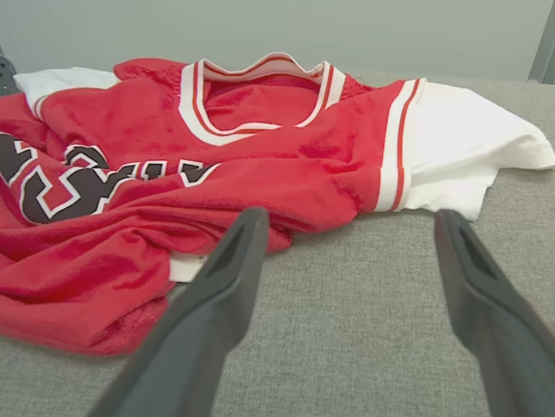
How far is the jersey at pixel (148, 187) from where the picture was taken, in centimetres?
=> It's about 20.9 cm away.
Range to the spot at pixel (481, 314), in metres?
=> About 0.076 m from the camera.
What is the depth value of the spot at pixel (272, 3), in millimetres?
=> I'd estimate 639 mm.
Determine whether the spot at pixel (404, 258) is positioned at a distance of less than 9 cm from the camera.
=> no
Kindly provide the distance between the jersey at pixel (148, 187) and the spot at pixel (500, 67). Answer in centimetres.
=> Straight line: 67.8 cm.
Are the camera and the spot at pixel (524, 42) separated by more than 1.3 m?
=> no
